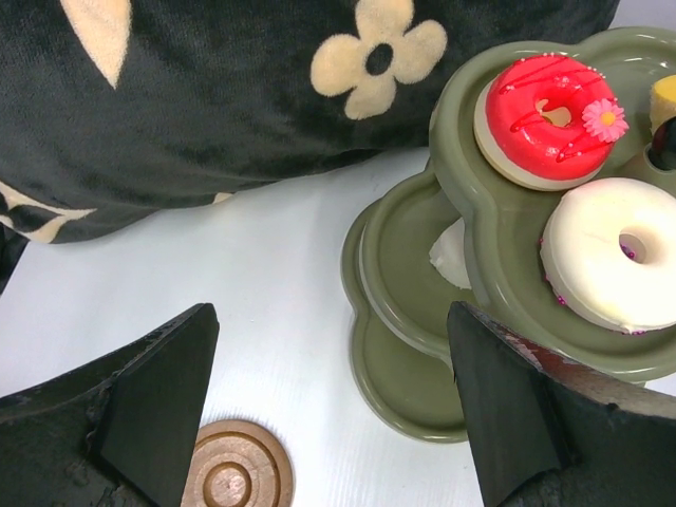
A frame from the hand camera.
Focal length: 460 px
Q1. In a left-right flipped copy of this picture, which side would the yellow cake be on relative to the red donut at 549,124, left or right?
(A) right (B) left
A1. (B)

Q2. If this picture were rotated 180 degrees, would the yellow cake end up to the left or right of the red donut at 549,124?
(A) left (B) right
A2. (A)

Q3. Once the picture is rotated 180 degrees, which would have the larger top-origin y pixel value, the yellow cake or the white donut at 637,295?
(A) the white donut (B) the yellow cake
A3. (B)

